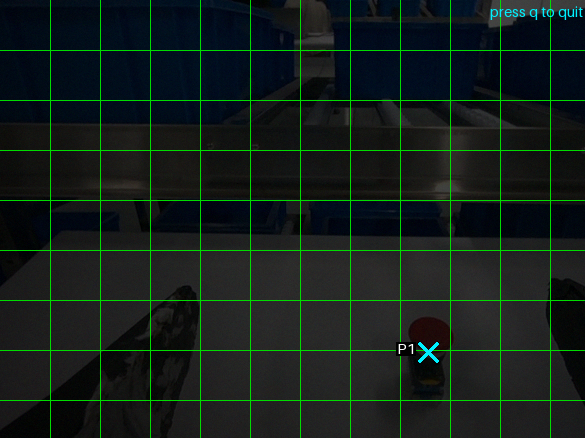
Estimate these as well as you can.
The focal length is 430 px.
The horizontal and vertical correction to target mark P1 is 6.7cm to the right and 22.0cm down.
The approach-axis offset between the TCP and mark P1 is 16.6cm.
